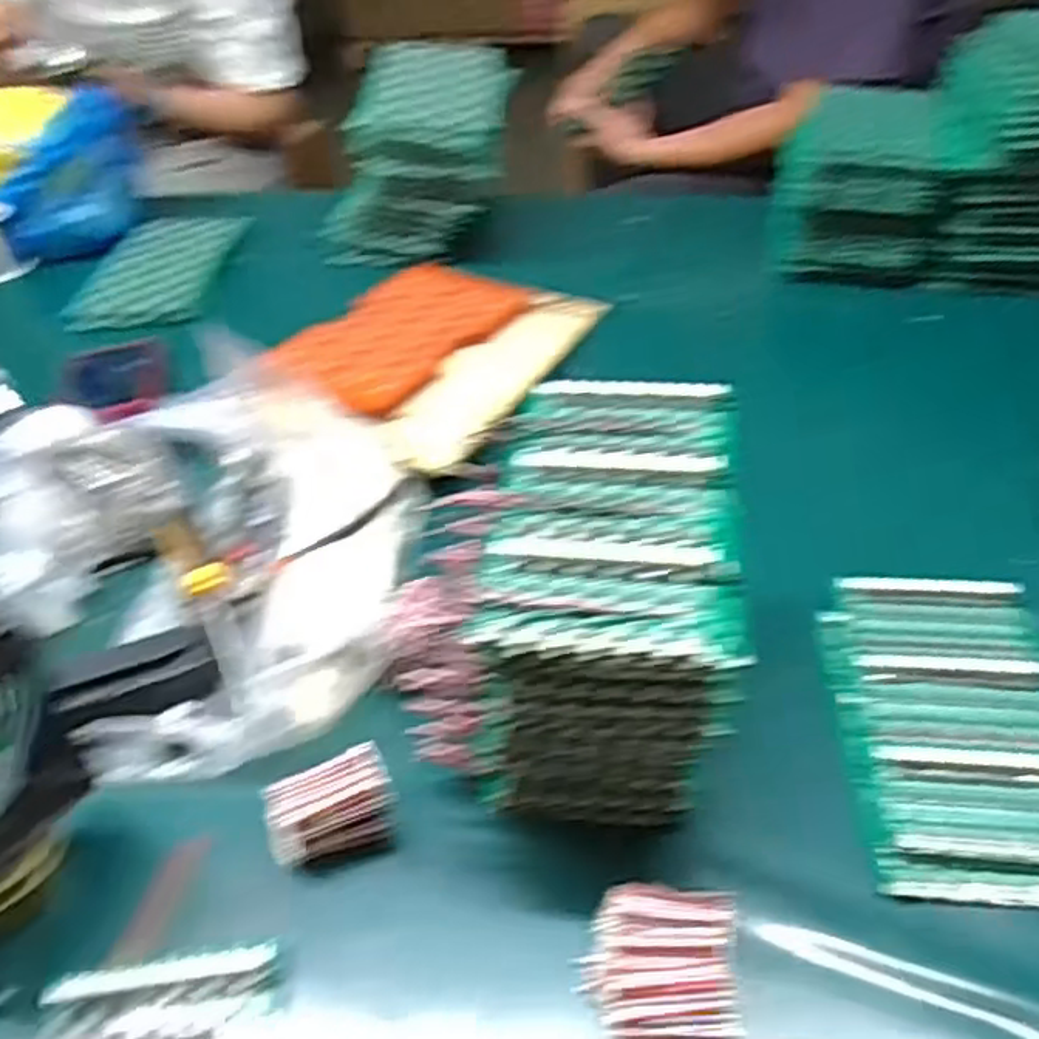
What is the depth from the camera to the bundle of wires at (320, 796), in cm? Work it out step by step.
Edges: (265, 824), (393, 792)
Physical size across the view ≈ 7.0 cm
Size in the image = √((393 − 265)² + (824 − 792)²) = 132 px
Focal length ≈ 900 px
Distance = focal length × physical size ÷ size in the image = 900 × 7.0 ÷ 132 = 47.7 cm
